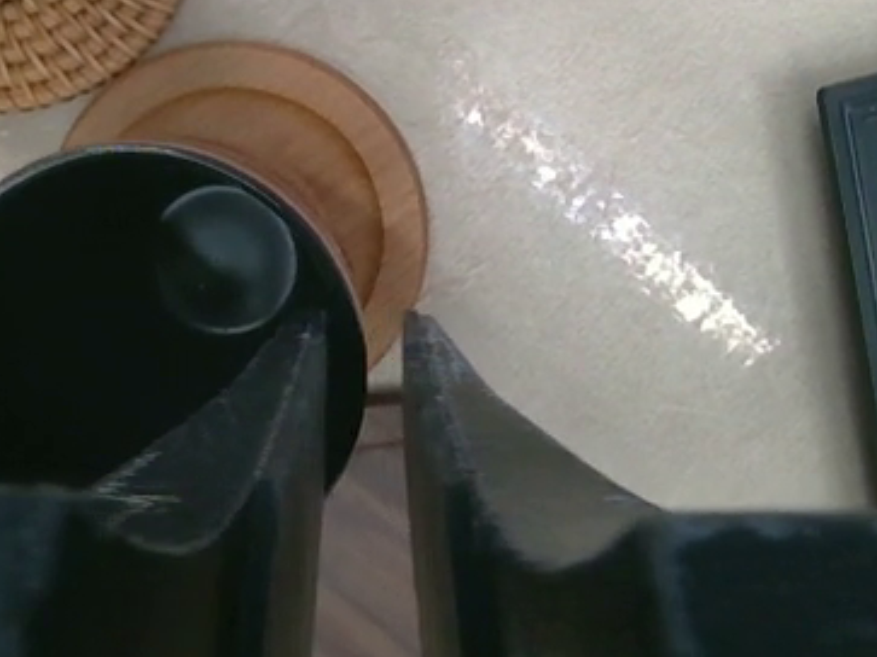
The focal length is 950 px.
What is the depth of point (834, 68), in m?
0.22
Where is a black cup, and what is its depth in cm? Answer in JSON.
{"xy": [102, 293], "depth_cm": 19.3}
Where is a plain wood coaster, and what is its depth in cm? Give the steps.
Position in the image: (252, 105)
Edge pixels: (140, 66), (424, 266)
Size in pixels = sqrt((424 - 140)**2 + (266 - 66)**2) = 347 px
Actual size ~ 7.9 cm
Distance from the camera = focal length * actual size / size in pixels = 950 * 7.9 / 347 = 21.6 cm
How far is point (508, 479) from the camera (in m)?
0.08
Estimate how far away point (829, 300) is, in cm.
22.7
